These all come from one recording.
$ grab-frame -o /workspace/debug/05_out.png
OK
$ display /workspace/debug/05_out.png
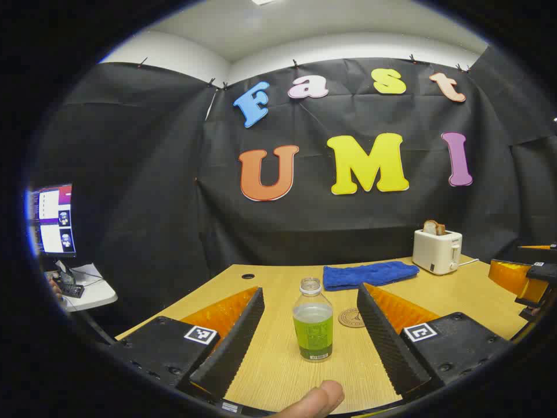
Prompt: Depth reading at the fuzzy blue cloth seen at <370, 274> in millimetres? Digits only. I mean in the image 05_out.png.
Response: 526

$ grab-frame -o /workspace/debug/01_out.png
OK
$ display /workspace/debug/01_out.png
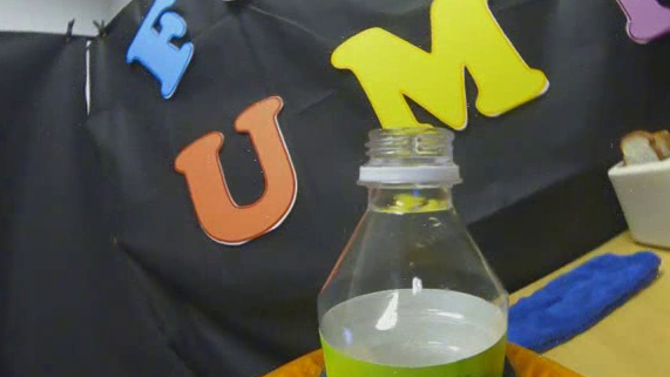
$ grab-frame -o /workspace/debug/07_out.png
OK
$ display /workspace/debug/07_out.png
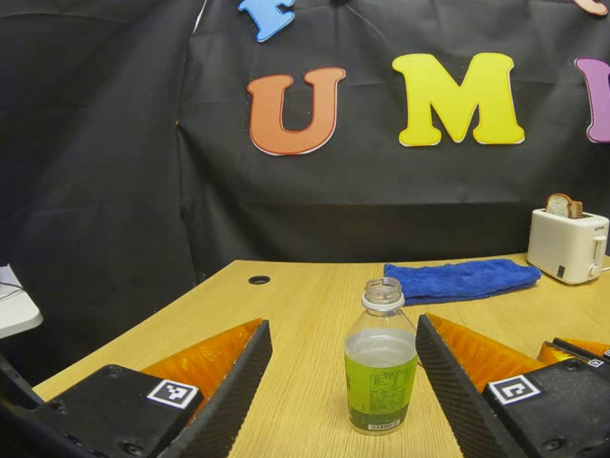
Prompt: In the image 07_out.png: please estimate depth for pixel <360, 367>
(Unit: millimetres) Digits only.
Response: 171

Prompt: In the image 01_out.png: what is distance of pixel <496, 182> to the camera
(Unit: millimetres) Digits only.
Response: 575

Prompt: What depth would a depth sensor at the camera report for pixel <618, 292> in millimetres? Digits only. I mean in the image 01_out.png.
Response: 352

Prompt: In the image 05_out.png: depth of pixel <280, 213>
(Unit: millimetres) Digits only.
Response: 790

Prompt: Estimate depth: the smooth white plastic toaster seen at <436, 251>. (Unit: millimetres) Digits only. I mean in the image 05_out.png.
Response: 431

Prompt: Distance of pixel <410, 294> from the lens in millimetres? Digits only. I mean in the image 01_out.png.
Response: 88

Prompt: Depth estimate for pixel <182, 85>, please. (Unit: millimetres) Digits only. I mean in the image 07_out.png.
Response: 773

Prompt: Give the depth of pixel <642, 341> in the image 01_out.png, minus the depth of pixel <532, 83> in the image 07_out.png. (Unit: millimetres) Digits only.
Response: -230

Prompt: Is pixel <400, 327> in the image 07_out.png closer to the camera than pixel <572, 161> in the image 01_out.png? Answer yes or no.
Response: yes

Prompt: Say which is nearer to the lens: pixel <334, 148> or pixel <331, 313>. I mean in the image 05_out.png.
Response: pixel <331, 313>

